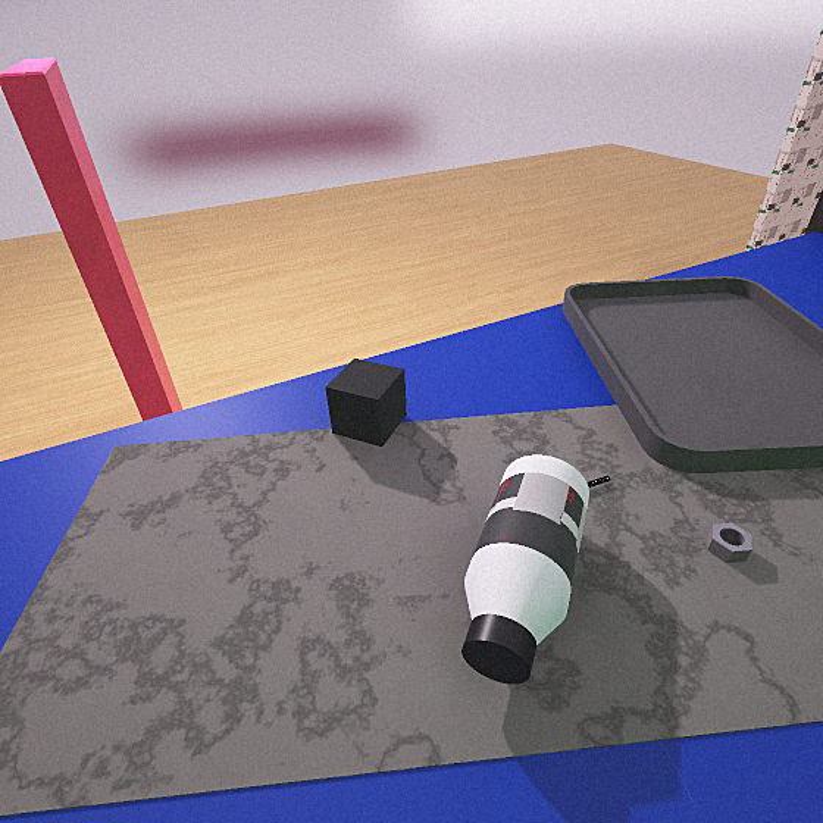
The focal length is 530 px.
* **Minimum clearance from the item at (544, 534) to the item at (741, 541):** 6.9 centimeters
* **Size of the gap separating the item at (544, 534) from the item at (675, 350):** 8.5 centimeters
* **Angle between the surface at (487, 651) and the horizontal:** 90 degrees
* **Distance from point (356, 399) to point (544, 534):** 16.5 centimeters
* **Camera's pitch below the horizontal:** 37 degrees
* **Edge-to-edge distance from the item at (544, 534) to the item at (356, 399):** 9.7 centimeters
